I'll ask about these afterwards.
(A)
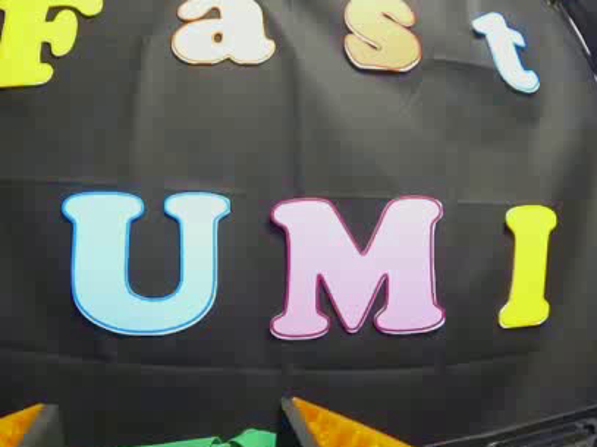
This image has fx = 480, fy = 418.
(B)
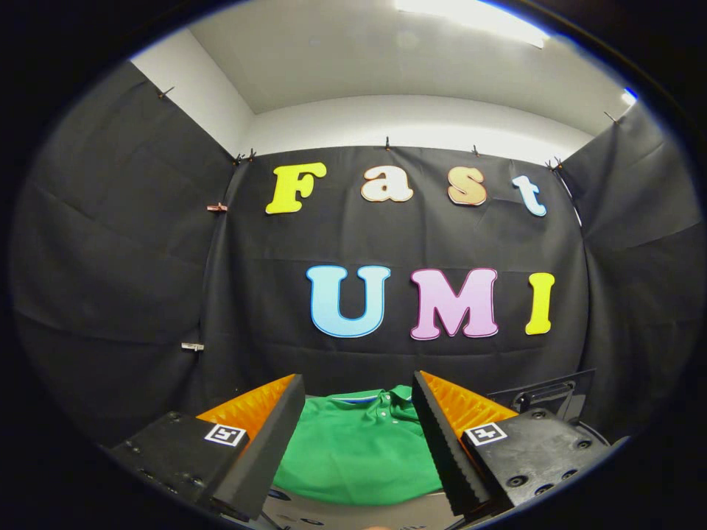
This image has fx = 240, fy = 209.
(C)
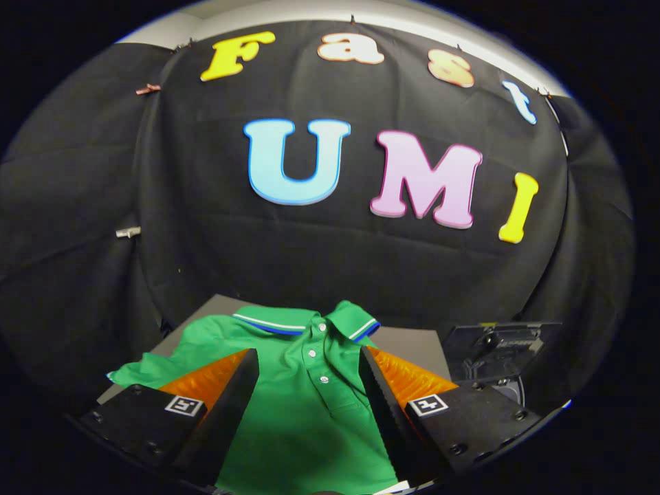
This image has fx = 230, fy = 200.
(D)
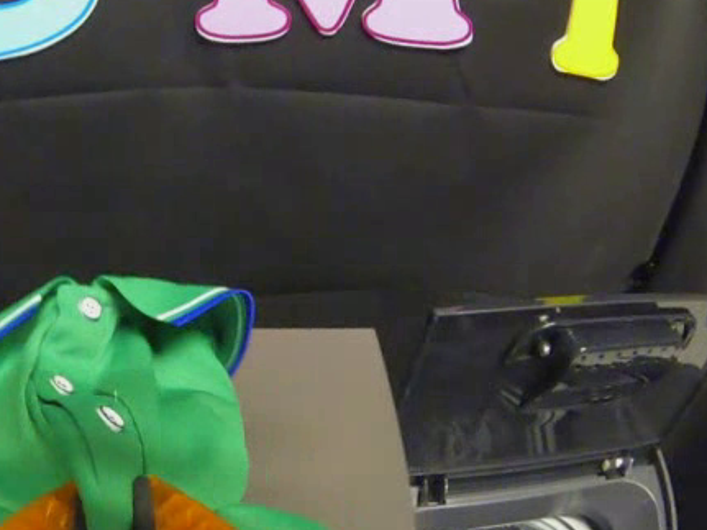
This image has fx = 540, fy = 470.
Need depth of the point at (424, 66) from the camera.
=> approximately 0.715 m
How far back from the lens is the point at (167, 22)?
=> approximately 0.595 m
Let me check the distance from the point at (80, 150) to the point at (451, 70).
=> approximately 0.546 m
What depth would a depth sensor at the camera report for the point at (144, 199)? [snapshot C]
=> approximately 0.669 m
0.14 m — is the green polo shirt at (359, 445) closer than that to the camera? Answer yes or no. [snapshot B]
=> no
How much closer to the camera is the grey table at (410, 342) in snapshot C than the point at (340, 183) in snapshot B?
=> 0.740 m
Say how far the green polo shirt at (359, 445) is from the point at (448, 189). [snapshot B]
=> approximately 1.176 m
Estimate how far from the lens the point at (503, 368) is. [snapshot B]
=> approximately 0.795 m
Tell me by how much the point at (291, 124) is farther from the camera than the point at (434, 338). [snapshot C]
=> approximately 0.216 m
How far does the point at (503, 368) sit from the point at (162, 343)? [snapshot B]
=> approximately 1.420 m
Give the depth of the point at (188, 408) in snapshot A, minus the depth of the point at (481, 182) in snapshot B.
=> -0.164 m
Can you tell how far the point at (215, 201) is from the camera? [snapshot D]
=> approximately 0.762 m
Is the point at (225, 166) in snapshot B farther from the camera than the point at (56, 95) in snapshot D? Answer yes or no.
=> yes
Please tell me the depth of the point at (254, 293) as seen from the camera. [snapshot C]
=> approximately 0.885 m
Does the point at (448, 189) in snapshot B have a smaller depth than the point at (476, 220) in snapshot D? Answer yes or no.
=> no
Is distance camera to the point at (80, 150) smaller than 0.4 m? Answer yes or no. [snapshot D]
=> no
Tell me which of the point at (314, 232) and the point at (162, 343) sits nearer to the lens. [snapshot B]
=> the point at (162, 343)
